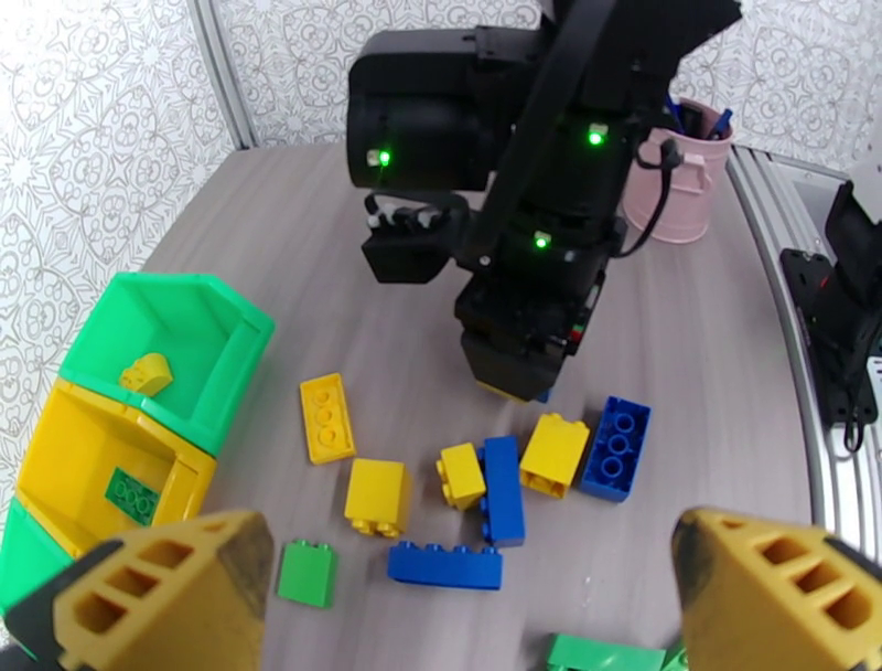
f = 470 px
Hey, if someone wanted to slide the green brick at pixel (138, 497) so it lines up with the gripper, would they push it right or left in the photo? right
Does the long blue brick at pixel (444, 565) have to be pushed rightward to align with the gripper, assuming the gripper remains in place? yes
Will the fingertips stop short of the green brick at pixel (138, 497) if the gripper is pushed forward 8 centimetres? yes
